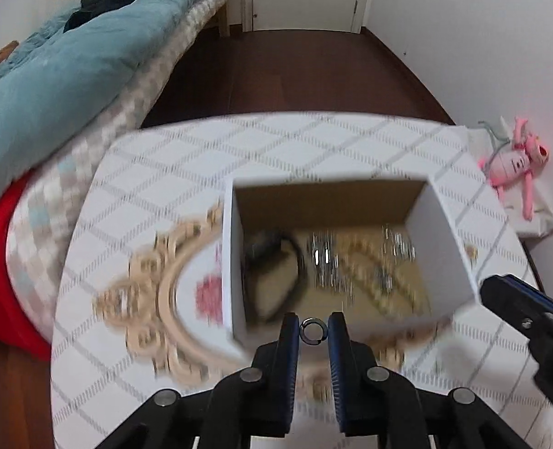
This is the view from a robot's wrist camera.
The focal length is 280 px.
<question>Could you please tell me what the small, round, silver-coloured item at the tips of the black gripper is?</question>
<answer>It appears to be a silver-coloured ring.</answer>
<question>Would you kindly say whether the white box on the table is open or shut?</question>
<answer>The white box is open at the top.</answer>
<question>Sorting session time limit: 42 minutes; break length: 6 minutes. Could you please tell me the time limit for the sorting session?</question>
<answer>The time limit for the sorting session is 42 minutes.</answer>
<question>I want the depth gap: how far behind the pink plush toy at pixel (519, 160) is the spot at pixel (395, 42)? Answer in a sentence.</question>
<answer>How much farther the spot at pixel (395, 42) is than the pink plush toy at pixel (519, 160) from the camera: 82.3 centimeters.</answer>
<question>am i right that the white open box at pixel (437, 229) is further from camera than the spot at pixel (380, 263)</question>
<answer>No</answer>
<question>Is the spot at pixel (347, 417) or is the spot at pixel (430, 156) the farther one from the camera? Answer in a sentence.</question>
<answer>When the spot at pixel (347, 417) and the spot at pixel (430, 156) are compared by camera distance, the farther is the spot at pixel (430, 156).</answer>
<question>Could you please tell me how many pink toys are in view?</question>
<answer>Just one, thank you.</answer>
